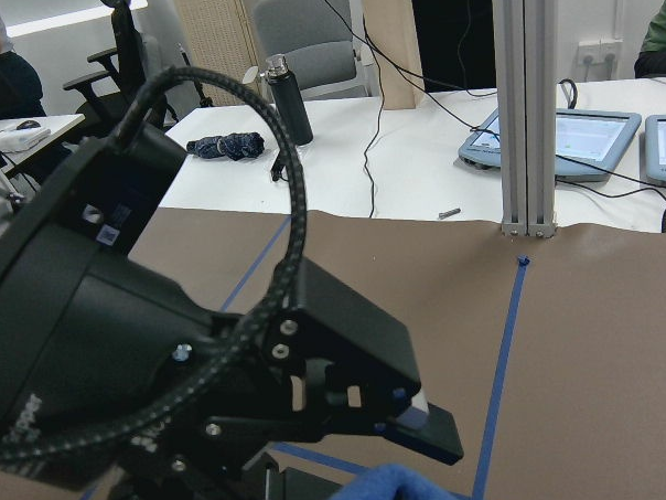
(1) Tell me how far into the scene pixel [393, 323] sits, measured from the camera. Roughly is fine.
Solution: 23 cm
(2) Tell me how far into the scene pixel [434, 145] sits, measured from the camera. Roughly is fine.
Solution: 117 cm
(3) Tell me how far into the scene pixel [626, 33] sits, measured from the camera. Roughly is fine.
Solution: 217 cm
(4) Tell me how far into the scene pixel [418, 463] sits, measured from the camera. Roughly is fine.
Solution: 50 cm
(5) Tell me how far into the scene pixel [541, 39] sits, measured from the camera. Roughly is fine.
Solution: 53 cm
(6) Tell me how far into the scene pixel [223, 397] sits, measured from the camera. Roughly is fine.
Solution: 20 cm
